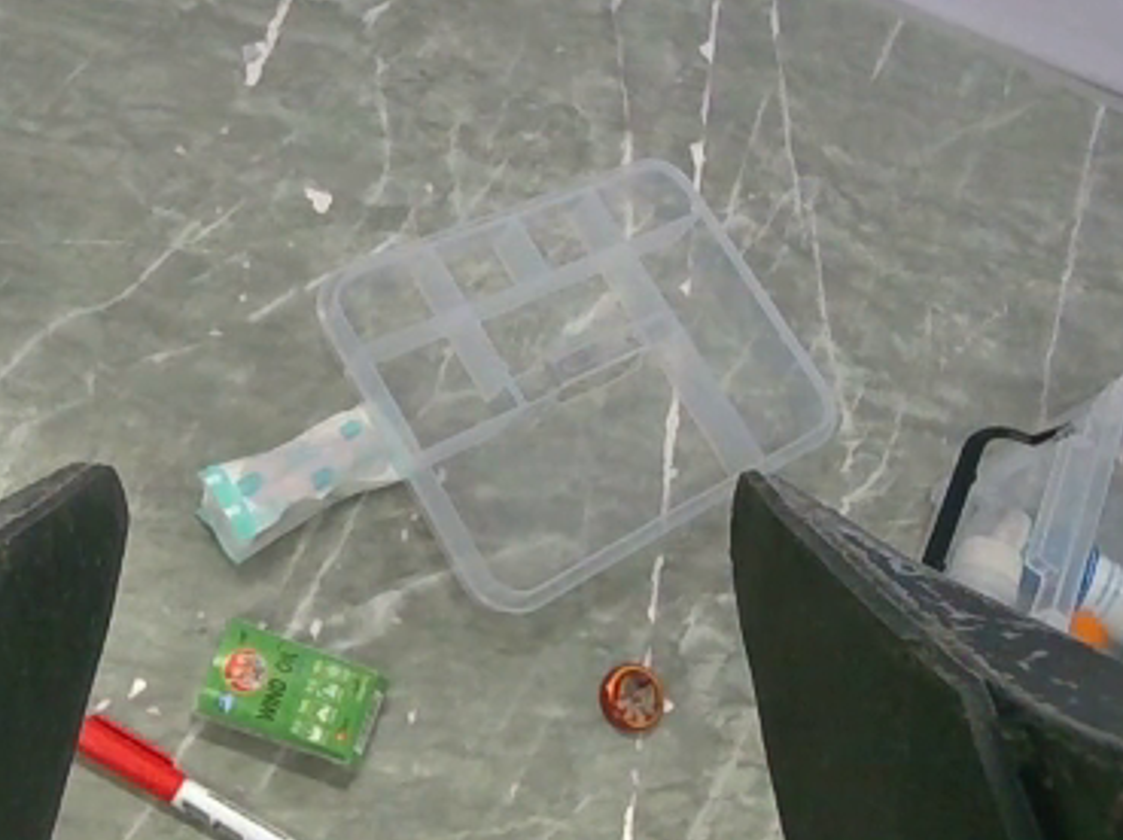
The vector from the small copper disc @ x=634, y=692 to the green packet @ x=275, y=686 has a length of 14.7 centimeters.
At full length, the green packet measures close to 6.0 centimeters.
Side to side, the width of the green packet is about 3.3 centimeters.
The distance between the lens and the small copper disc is 47.2 centimeters.
